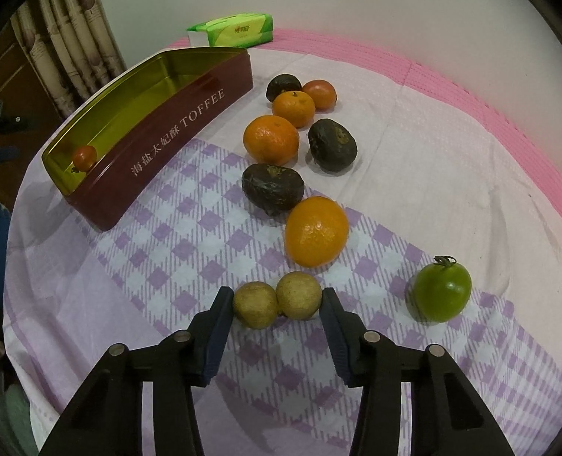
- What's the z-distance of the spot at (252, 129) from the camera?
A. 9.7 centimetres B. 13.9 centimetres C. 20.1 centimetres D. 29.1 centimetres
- B.
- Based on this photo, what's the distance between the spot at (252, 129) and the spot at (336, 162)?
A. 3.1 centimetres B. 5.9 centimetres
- B.
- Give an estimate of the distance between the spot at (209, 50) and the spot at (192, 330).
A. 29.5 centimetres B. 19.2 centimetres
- A.
